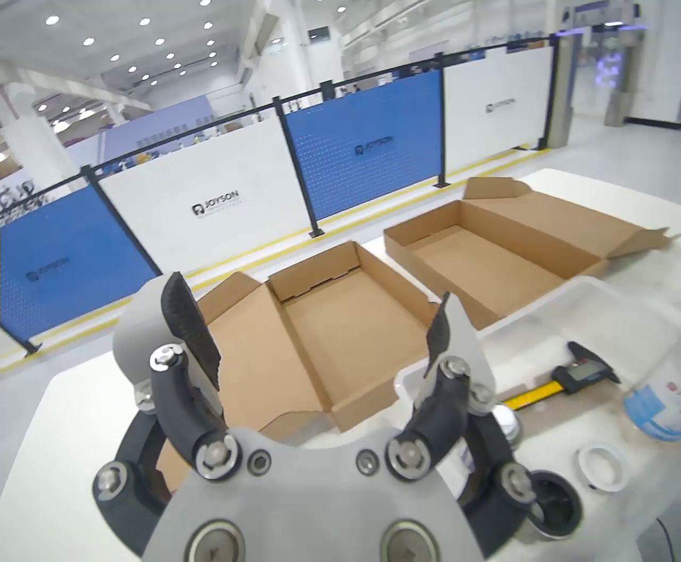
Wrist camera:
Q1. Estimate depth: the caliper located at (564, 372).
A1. 0.30 meters

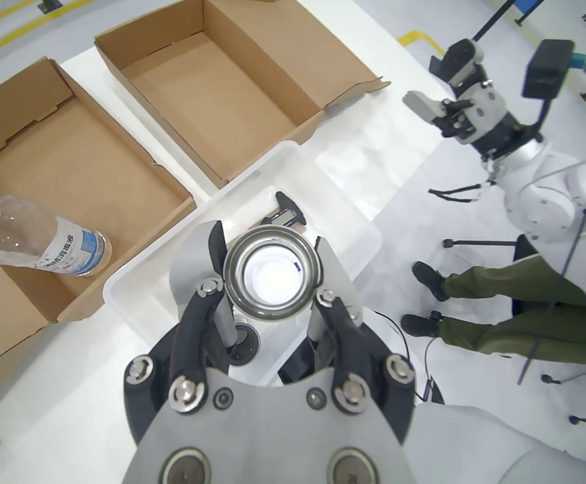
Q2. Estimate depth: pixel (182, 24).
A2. 0.38 meters

